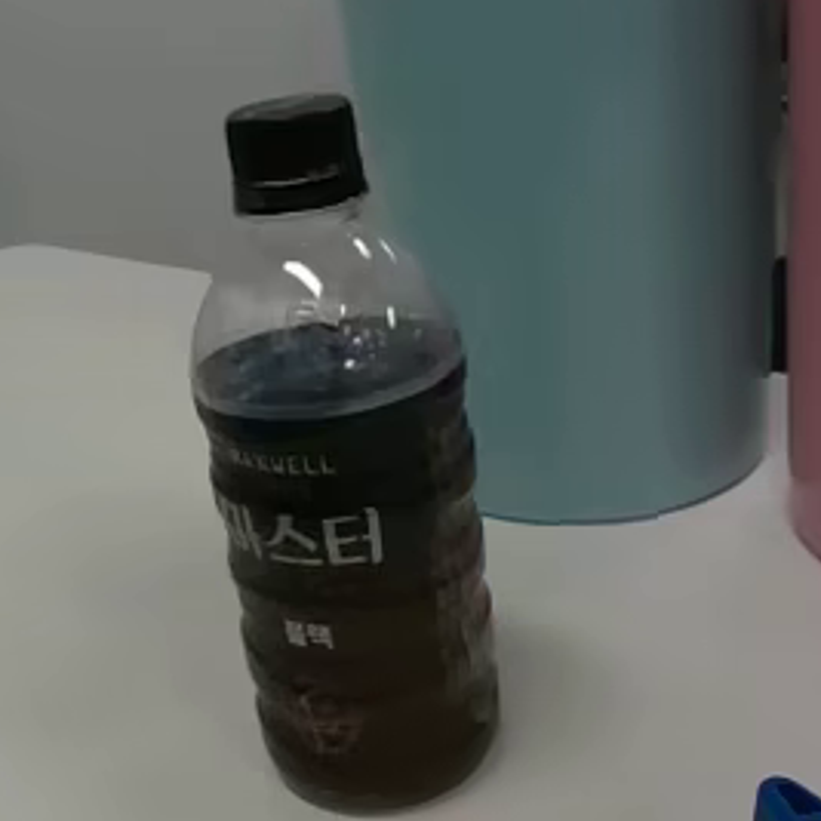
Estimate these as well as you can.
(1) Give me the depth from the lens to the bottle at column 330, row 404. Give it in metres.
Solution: roughly 0.274 m
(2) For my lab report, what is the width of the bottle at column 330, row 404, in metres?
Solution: roughly 0.064 m
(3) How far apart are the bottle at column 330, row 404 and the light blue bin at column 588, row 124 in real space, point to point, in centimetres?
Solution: roughly 16.9 cm
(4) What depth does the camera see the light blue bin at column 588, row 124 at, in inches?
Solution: roughly 15.1 in
